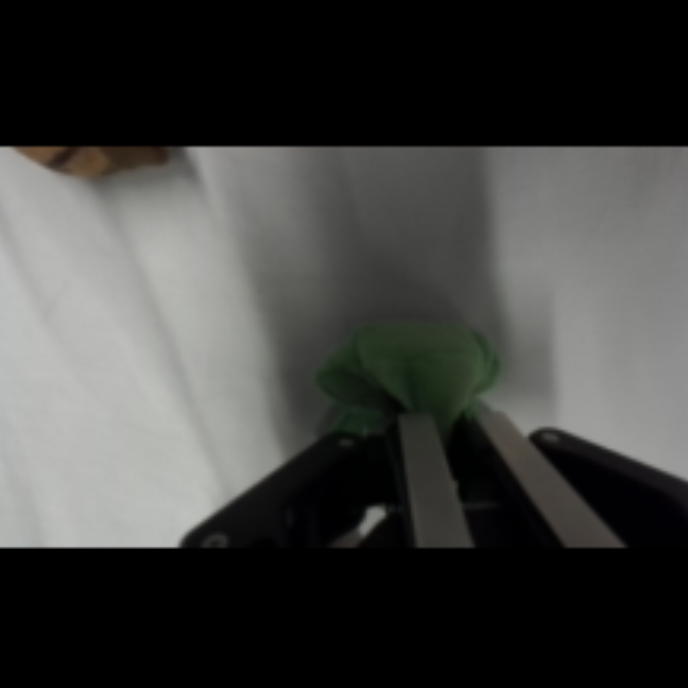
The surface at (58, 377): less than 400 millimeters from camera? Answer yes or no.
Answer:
Yes.
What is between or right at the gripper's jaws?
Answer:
A crumpled green item
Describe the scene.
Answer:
A black and grey gripper is at the bottom of the view, with a crumpled, thin-looking green item at its jaws. Behind it is a pale, softly creased cloth-like surface. A brown object with dark markings is partly visible in the upper left, and black bands run along the top and bottom of the picture.
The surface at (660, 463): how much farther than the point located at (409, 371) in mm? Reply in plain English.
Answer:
My estimate is 50 millimeters.
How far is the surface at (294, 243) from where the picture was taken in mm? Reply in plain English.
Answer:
It's roughly 160 millimeters from the lens.
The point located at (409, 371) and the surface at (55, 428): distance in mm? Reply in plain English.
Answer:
174 millimeters or so.
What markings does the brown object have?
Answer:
It has dark stripe-like markings on its brown surface.
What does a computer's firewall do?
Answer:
It monitors network traffic and blocks connections that break its security rules.
